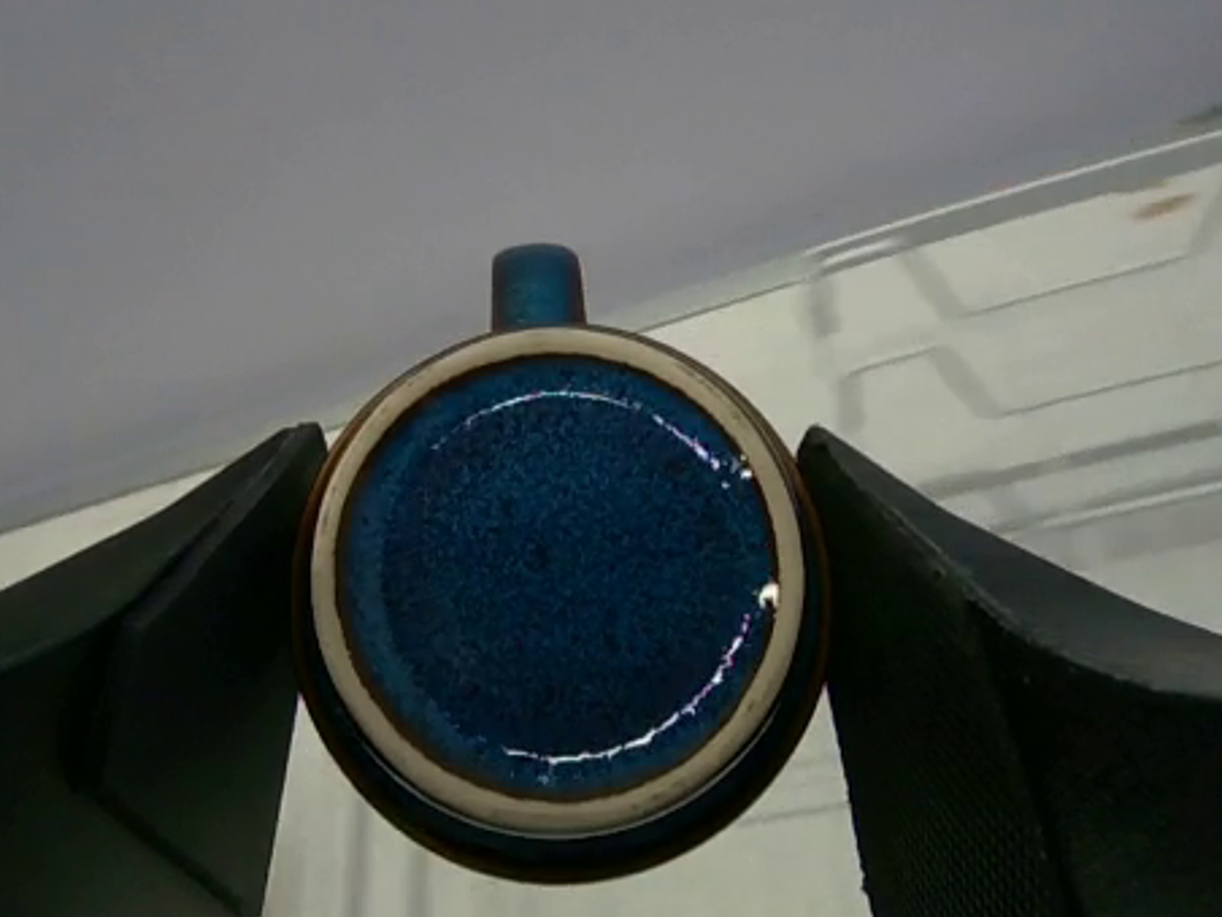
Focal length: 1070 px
Operator: For a two-finger grasp, how wide is the navy cup at pixel (560,588)? (Unit: inches)
Robot: 2.3
Operator: distance camera the navy cup at pixel (560,588)
(Unit: inches)
Robot: 4.5
